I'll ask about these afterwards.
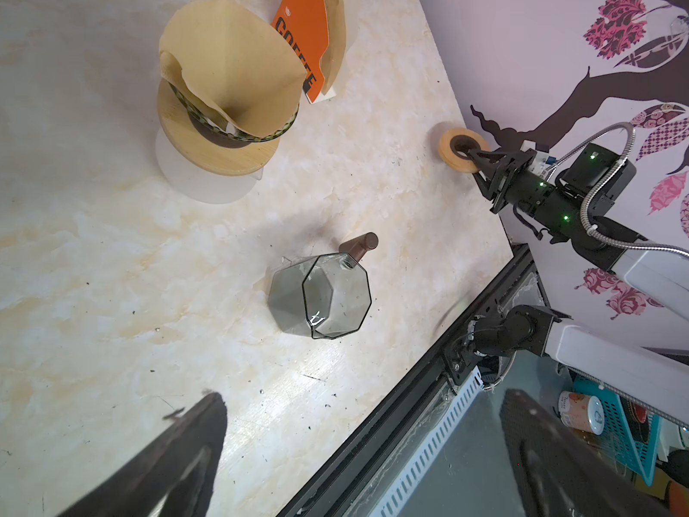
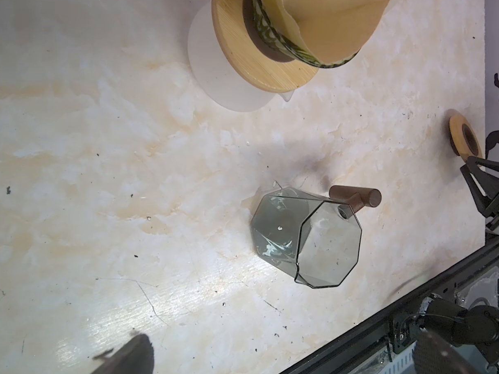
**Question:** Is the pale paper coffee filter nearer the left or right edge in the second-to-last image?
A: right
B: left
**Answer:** B: left

